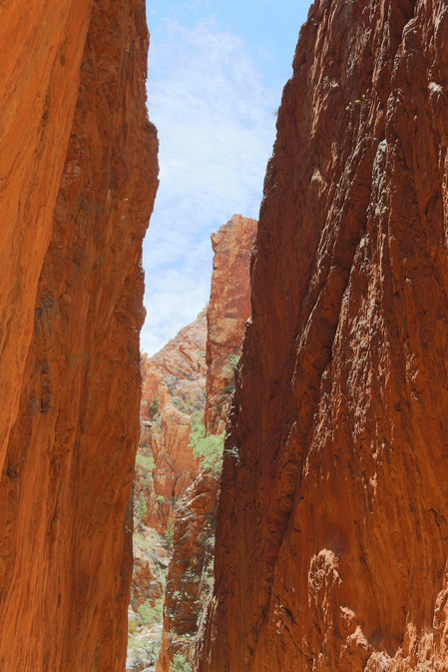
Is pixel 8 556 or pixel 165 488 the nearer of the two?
pixel 8 556

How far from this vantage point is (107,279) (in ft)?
47.2

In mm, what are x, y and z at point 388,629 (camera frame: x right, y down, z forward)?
(1566, 2782, 7223)

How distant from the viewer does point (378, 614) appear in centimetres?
751

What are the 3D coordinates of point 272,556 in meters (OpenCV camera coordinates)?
(0.72, 3.23, 11.09)

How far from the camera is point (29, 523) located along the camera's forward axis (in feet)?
27.1

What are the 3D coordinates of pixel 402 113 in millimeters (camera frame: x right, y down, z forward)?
(1834, -2285, 7487)

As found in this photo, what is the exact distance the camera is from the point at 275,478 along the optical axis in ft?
36.4

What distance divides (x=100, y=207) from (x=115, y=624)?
1016cm

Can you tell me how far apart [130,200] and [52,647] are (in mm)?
8614

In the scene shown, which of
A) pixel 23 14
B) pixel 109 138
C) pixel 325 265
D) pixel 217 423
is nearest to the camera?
pixel 23 14

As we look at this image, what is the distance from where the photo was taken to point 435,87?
664cm

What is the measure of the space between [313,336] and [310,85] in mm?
5067

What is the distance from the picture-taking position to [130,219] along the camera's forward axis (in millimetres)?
15344

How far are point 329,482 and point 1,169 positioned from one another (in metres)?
6.06

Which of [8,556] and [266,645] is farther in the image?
[266,645]

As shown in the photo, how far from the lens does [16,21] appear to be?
3516 mm

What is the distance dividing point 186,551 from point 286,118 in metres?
16.5

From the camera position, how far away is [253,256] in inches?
583

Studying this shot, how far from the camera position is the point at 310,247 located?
11.3 metres

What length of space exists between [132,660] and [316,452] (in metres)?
25.9

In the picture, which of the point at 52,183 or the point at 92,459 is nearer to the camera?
the point at 52,183

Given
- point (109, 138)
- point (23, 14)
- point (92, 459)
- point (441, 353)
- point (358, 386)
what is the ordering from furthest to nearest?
point (92, 459)
point (109, 138)
point (358, 386)
point (441, 353)
point (23, 14)
